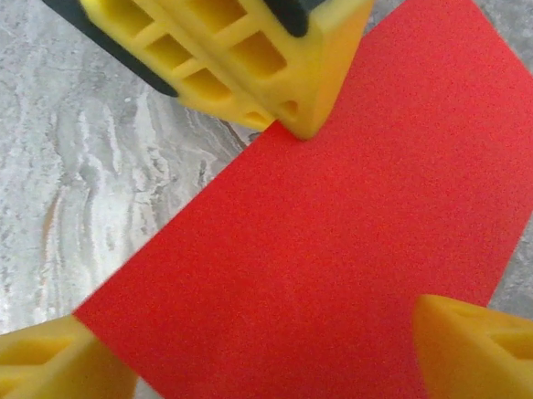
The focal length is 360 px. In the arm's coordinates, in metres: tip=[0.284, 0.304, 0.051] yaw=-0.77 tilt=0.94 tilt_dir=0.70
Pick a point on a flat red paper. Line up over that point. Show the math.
Flat red paper: pixel (348, 235)
Spot straight below the gripper: (280, 315)
Gap right in the picture ≈ 0.017 m
Gap up in the picture ≈ 0.020 m
Picture right, in the arm's axes = (cos(yaw), sin(yaw)) = (cos(-0.77), sin(-0.77)) = (0.718, -0.696)
Picture up, in the arm's axes = (-sin(yaw), cos(yaw)) = (0.696, 0.718)
Move = gap right · picture right + gap up · picture up = 0.017 · (0.718, -0.696) + 0.020 · (0.696, 0.718) = (0.026, 0.003) m
New position = tip + move = (0.284, 0.304) + (0.026, 0.003) = (0.310, 0.307) m
Length of the move = √(0.026² + 0.003²) = 0.026 m
Lined up already (within 0.02 m)? 0.026 ≥ 0.02, so no
